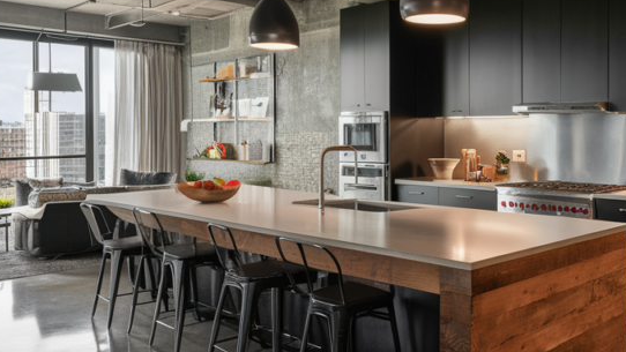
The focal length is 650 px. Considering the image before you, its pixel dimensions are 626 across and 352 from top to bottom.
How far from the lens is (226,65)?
10.2m

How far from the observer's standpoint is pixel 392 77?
21.4ft

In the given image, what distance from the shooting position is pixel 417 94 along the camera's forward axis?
22.1 ft

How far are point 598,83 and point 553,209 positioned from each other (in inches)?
43.7

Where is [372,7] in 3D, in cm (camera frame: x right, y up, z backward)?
(63, 176, -674)

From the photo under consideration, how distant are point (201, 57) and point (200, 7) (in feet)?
4.80

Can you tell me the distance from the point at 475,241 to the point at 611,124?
323 centimetres

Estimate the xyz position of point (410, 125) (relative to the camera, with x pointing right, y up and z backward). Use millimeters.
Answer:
(1025, 531, -6693)

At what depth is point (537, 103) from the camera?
5.53m

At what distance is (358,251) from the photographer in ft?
9.61

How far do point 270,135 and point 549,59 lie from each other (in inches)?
182

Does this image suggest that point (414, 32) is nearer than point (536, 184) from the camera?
No

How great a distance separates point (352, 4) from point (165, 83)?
4562 mm

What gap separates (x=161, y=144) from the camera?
442 inches

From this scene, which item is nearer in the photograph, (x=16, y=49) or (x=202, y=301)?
(x=202, y=301)

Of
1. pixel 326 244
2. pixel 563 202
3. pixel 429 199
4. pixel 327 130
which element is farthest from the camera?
pixel 327 130

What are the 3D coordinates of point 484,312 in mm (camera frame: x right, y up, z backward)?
(661, -525, -2442)

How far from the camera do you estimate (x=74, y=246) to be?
7843 millimetres

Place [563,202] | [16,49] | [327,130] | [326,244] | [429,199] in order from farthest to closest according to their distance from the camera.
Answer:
[16,49], [327,130], [429,199], [563,202], [326,244]

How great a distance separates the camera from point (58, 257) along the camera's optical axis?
7813 millimetres

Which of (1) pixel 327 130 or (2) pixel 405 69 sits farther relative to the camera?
(1) pixel 327 130

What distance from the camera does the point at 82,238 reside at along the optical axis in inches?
310

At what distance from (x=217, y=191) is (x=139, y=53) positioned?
694 cm
